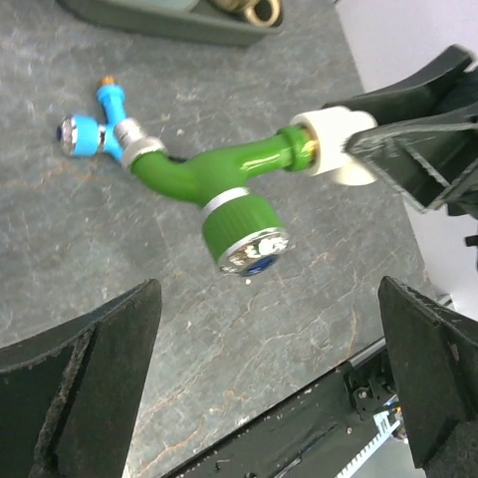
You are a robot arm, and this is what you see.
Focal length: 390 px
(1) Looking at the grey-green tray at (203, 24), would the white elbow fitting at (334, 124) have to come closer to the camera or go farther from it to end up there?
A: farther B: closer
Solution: A
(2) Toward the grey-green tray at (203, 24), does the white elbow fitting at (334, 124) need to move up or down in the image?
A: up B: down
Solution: A
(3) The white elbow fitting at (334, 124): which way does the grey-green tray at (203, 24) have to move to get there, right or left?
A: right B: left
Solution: A
